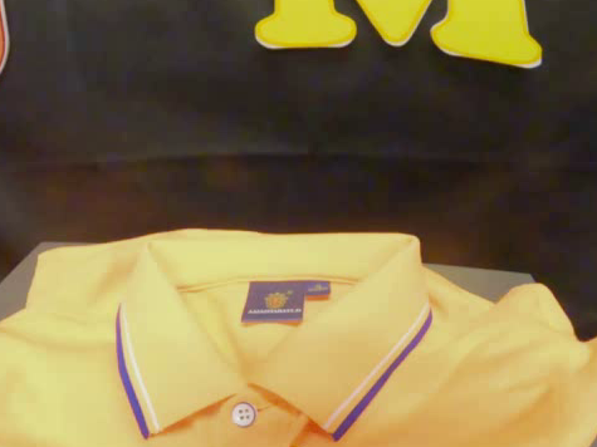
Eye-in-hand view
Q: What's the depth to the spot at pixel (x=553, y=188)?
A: Approximately 60.8 centimetres.
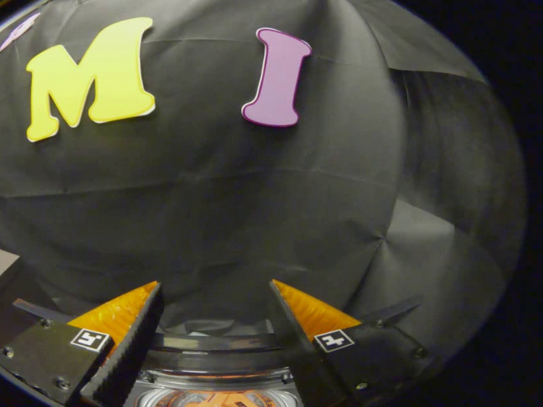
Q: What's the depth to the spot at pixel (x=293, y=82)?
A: Approximately 41.8 centimetres.
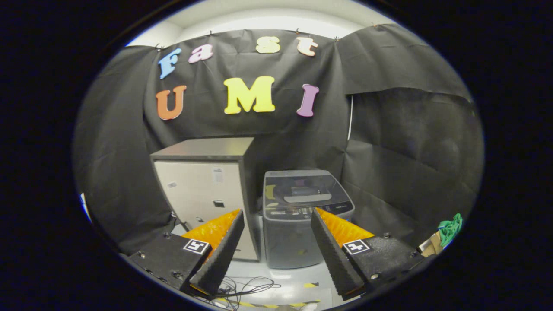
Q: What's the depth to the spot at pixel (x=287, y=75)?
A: Approximately 86.0 centimetres.
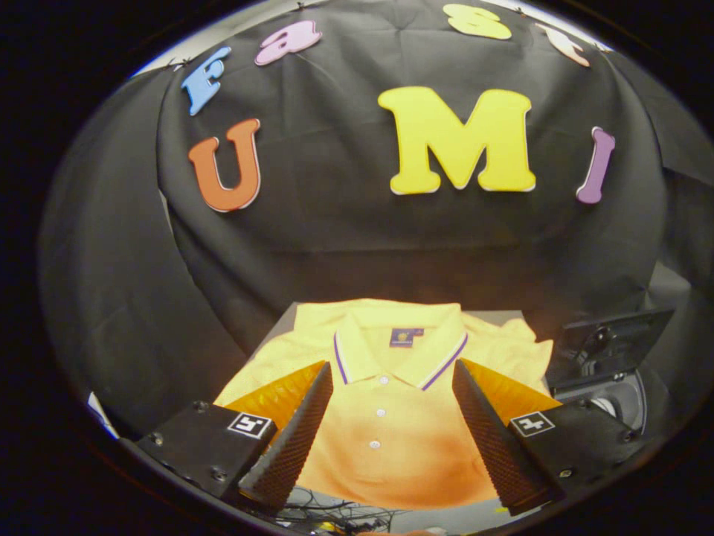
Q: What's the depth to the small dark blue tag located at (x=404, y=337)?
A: Approximately 29.6 centimetres.
